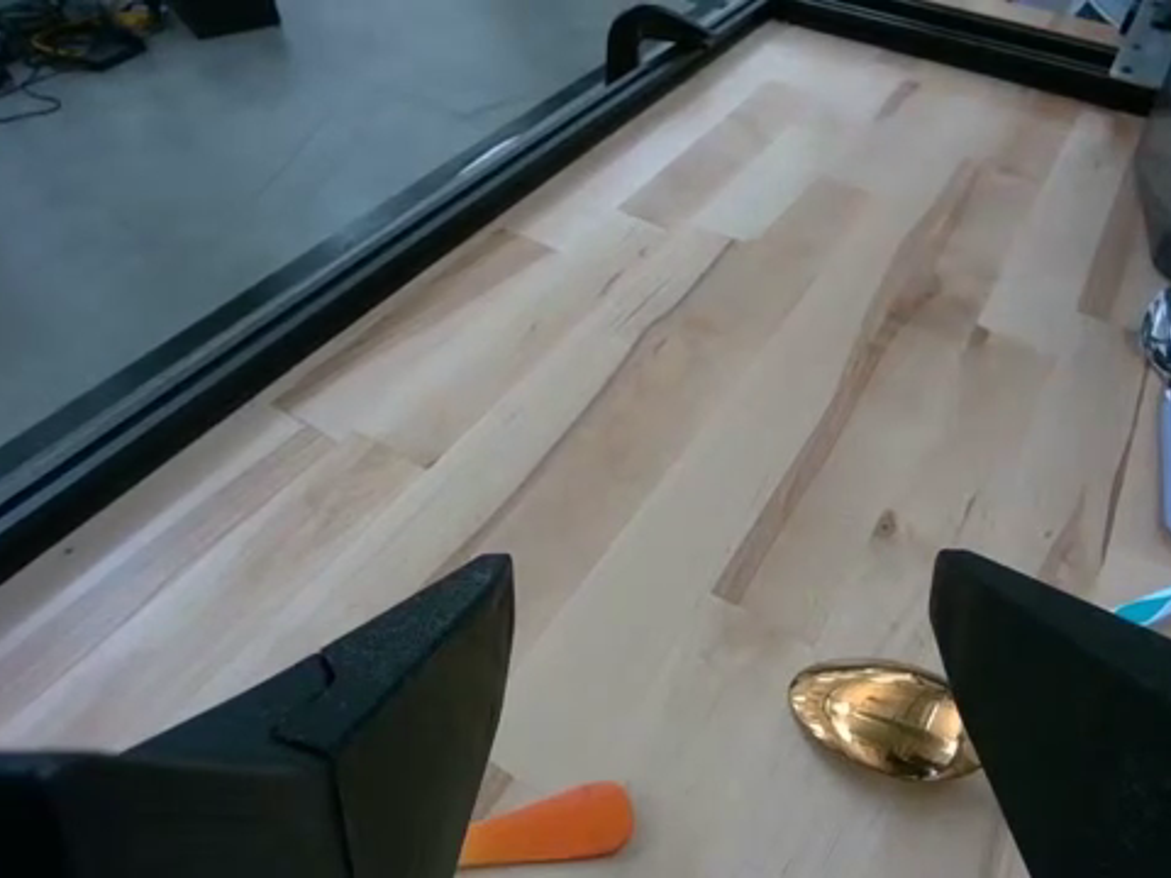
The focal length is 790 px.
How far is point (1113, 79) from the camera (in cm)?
60.3
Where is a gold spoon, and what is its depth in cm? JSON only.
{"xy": [872, 706], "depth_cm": 27.2}
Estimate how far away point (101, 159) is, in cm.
225.4
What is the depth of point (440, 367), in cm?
38.7
